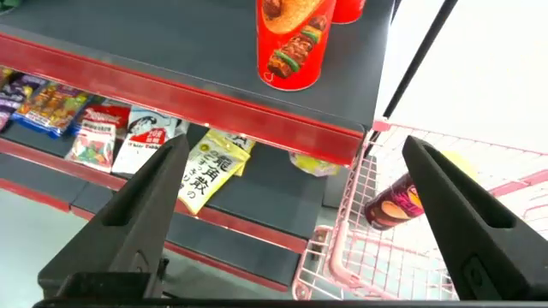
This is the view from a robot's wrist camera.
the camera and the spot at (106, 156) less than 20 inches apart?
No.
For this image, is the spot at (481, 277) less than 2 inches away from the camera?
No.
How far away from the viewer does the spot at (280, 221) sit, in inches? A rough figure will do.
~25 inches.
Camera distance of the spot at (356, 109), in inches? A rough figure will do.
~10 inches.
